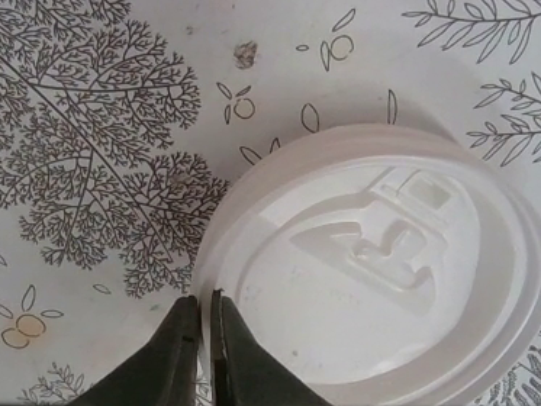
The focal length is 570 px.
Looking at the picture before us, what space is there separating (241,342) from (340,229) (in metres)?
0.066

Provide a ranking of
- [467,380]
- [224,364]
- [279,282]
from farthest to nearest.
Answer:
[467,380]
[279,282]
[224,364]

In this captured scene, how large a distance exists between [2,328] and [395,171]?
0.131 metres

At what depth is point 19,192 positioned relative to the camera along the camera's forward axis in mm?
154

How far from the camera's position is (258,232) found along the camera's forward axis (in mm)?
157

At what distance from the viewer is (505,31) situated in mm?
151

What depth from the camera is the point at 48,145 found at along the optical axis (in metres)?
0.148

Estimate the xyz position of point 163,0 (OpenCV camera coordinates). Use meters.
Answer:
(-0.026, -0.048, 0.136)

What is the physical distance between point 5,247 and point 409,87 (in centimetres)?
12.2

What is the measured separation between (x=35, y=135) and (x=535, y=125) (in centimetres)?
13.6

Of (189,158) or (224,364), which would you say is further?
(189,158)

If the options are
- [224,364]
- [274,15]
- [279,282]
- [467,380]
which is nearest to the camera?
[224,364]

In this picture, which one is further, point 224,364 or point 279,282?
point 279,282

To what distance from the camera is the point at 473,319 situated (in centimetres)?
18.3

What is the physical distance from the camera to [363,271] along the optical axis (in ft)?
0.564

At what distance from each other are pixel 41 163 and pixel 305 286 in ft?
0.274

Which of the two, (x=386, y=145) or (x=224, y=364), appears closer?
(x=224, y=364)

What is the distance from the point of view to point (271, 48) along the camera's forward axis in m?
0.145

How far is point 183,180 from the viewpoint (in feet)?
0.521

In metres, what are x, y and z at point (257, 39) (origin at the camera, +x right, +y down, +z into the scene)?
(-0.004, -0.040, 0.144)

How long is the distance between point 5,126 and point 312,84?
0.266ft

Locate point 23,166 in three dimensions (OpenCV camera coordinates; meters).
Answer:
(-0.067, -0.010, 0.150)

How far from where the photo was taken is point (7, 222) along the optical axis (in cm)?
15.7
